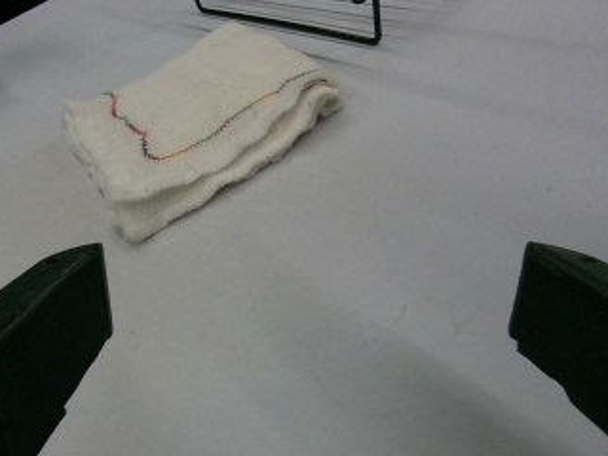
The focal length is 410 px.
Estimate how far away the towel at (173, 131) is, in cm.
23.8
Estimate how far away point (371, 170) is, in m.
0.20
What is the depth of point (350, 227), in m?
0.18
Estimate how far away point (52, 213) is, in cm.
23.7
